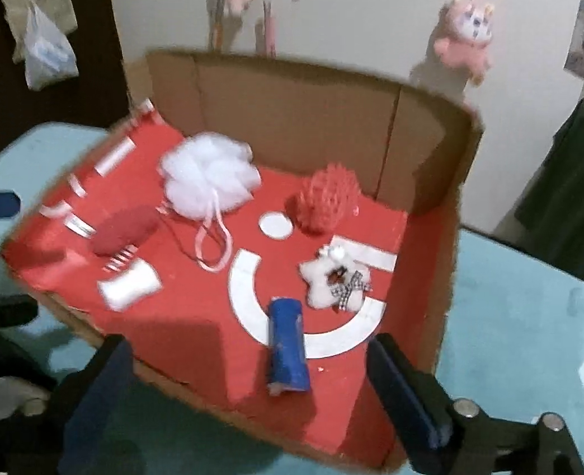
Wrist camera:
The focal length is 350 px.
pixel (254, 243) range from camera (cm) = 31.9
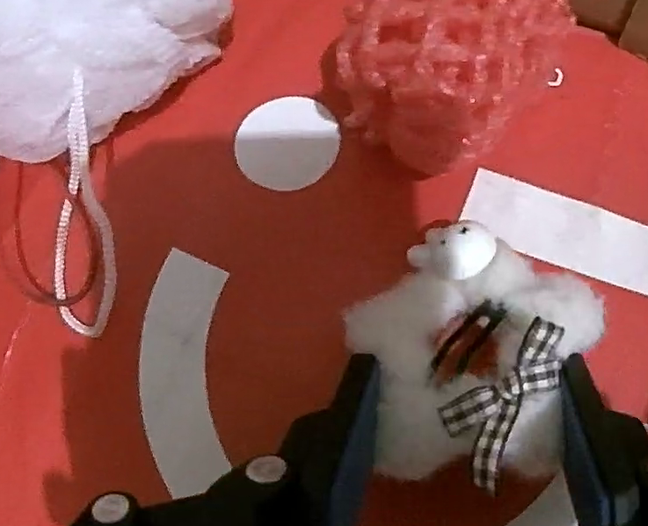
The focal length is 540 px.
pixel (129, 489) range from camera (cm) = 13.2
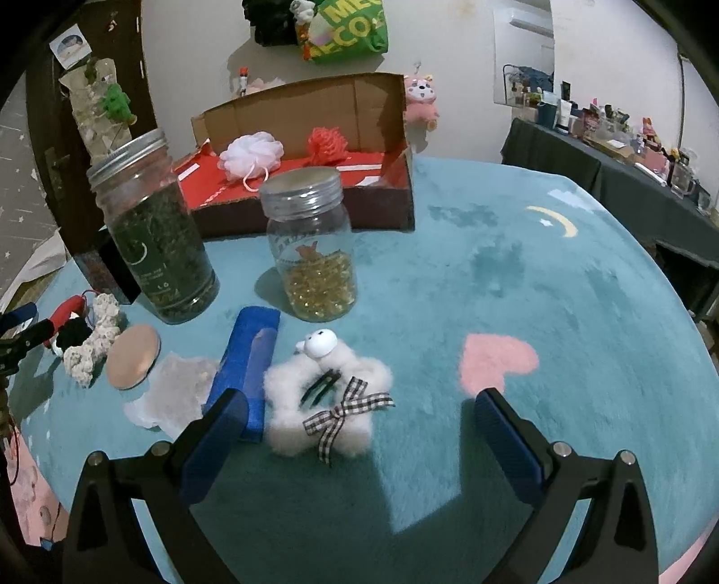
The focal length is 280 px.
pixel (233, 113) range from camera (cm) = 35.0
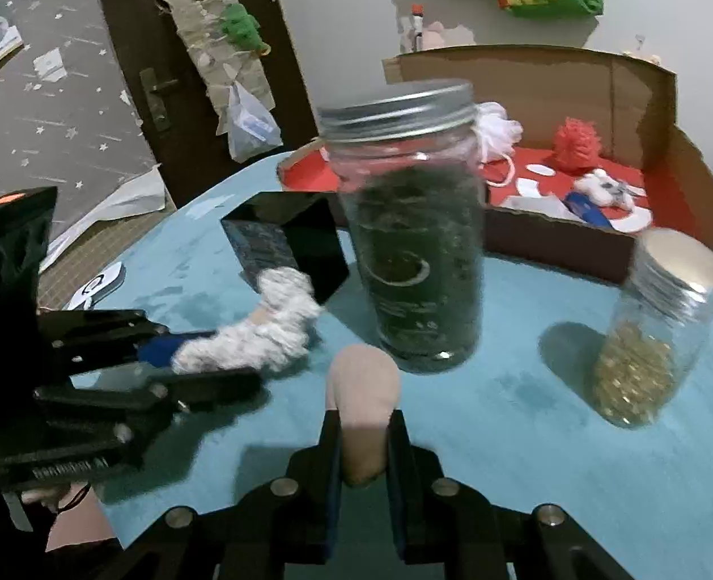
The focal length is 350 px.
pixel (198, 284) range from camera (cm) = 29.9
